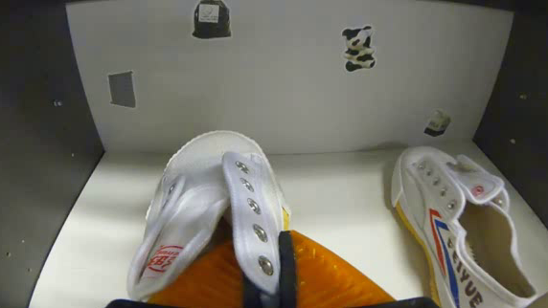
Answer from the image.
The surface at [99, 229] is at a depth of 26.0 centimeters.
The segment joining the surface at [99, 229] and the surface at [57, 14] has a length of 23.6 centimeters.
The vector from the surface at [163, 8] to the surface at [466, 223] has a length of 33.0 centimeters.
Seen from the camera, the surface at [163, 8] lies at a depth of 23.5 centimeters.
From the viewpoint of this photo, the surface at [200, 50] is 26.8 centimeters away.
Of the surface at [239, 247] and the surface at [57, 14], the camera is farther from the surface at [57, 14].
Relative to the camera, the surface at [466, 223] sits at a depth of 20.3 centimeters.
